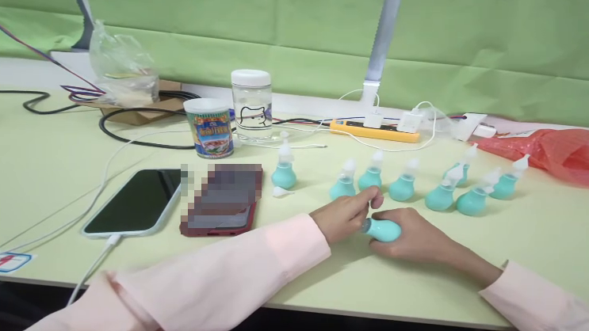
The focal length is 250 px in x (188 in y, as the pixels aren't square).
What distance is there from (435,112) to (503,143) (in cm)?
18.6

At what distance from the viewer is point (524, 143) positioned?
0.492 meters

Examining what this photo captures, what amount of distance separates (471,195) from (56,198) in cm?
66.4

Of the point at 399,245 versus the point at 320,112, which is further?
the point at 320,112

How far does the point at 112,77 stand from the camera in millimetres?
551

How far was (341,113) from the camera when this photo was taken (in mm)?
661

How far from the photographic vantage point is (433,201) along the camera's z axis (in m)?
0.352

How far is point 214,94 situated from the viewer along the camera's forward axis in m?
0.685

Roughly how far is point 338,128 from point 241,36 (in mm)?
377

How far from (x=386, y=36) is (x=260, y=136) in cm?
46.5

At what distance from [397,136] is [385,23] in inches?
14.66

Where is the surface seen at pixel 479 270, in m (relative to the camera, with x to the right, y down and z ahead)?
(0.173, 0.130, 0.222)

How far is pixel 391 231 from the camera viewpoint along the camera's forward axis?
10.48 inches

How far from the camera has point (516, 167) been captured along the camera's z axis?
35.4cm

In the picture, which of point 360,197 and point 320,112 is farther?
point 320,112

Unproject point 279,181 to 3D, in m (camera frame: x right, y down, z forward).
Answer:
(-0.020, 0.031, 0.390)

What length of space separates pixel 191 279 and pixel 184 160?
0.990ft

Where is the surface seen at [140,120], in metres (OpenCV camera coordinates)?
(-0.338, -0.136, 0.607)

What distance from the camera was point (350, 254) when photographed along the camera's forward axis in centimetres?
29.6

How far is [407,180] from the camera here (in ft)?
1.164
